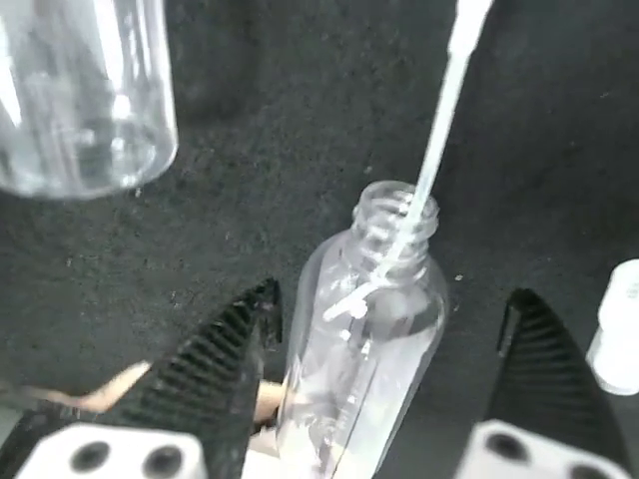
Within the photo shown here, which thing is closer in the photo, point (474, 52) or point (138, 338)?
point (474, 52)

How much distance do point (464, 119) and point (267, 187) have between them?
2.15 inches

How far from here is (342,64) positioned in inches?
4.18

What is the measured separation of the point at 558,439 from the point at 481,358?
0.087m

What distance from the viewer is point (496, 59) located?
0.102m

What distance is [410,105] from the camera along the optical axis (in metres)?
0.110

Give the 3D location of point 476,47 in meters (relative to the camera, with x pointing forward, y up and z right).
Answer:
(0.101, 0.041, 0.036)

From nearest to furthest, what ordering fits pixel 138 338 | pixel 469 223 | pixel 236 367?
pixel 236 367, pixel 469 223, pixel 138 338

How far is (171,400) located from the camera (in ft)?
0.295

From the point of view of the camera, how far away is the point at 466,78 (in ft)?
0.346

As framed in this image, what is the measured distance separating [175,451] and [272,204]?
2.81 inches

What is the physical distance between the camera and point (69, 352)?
18.3 centimetres

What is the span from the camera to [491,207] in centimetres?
12.5

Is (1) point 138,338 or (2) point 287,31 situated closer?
(2) point 287,31

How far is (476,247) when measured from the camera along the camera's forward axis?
0.133 meters

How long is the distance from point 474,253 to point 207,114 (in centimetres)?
8.5

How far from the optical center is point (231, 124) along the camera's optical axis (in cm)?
11.8

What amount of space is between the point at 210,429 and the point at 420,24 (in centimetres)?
9.4

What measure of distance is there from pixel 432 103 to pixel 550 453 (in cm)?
7.6

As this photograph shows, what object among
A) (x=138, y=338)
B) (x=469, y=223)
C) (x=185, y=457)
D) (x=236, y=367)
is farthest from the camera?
(x=138, y=338)

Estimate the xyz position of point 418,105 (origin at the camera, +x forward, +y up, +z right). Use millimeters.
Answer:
(110, 31, 25)

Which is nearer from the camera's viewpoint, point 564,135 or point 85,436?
point 85,436

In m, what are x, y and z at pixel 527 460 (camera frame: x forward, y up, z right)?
(0.073, -0.036, 0.034)
